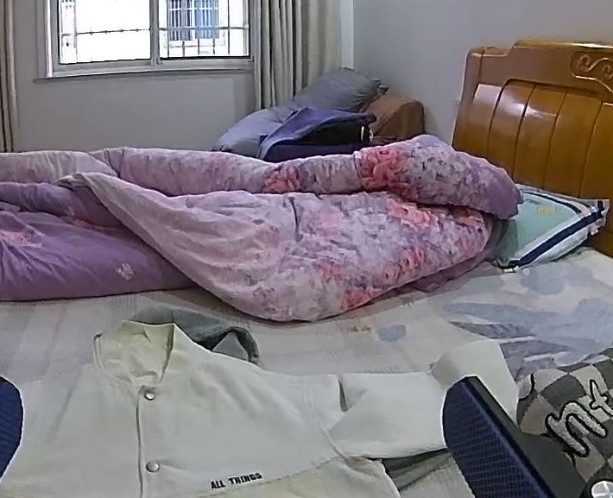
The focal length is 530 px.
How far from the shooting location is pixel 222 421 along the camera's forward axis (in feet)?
2.163

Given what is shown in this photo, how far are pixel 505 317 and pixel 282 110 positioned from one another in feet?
6.977

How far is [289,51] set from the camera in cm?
321.1

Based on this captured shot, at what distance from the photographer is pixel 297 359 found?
0.858 m

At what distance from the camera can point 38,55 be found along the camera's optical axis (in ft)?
9.294

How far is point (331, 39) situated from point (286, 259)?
8.696 feet

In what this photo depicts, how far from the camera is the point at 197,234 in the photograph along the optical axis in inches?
42.00

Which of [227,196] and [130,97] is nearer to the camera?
[227,196]

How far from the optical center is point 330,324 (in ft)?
3.214

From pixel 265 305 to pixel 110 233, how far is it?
1.387 feet

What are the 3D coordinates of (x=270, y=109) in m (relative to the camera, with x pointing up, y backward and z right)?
(0.810, -2.976, -0.197)

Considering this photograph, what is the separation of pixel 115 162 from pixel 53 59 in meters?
1.932

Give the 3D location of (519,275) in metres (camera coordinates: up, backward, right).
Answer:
(-0.066, -1.201, 0.517)

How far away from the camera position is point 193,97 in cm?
322.7

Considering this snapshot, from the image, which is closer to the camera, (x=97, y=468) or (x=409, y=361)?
(x=97, y=468)

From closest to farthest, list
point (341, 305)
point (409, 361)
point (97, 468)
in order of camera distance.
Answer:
point (97, 468)
point (409, 361)
point (341, 305)

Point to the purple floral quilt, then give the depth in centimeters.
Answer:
(233, 230), 108.1 centimeters

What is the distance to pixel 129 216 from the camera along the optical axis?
110.5 cm
